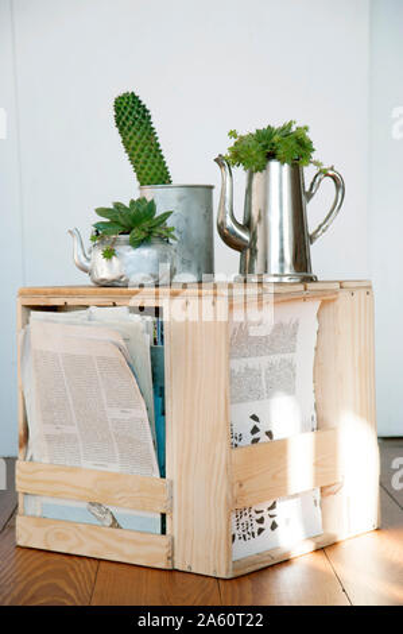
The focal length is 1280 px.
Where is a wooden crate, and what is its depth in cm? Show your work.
Pixel: (208, 436)
Edge pixels: (16, 522), (372, 371)
Size in the image = √((372 - 16)² + (522 - 371)²) = 387 px
Real size ≈ 52.7 cm
Depth = focal length · real size / size in the image = 1280 · 52.7 / 387 = 174.3 cm
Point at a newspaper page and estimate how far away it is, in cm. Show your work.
Pixel: (274, 417)
Edge pixels: (268, 549), (276, 304)
Size in the image = √((276 - 268)² + (549 - 304)²) = 245 px
Real size ≈ 34.1 cm
Depth = focal length · real size / size in the image = 1280 · 34.1 / 245 = 178.2 cm
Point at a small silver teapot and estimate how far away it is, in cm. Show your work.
Pixel: (126, 262)
Edge pixels: (73, 256), (174, 266)
Size in the image = √((174 - 73)² + (266 - 256)²) = 101 px
Real size ≈ 14.1 cm
Depth = focal length · real size / size in the image = 1280 · 14.1 / 101 = 178.7 cm
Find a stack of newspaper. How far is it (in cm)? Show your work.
Pixel: (95, 404)
Edge pixels: (86, 309), (105, 525)
Size in the image = √((105 - 86)² + (525 - 309)²) = 217 px
Real size ≈ 29.7 cm
Depth = focal length · real size / size in the image = 1280 · 29.7 / 217 = 175.2 cm
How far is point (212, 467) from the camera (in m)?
1.673
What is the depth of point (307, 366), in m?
1.842
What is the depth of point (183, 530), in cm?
170.4
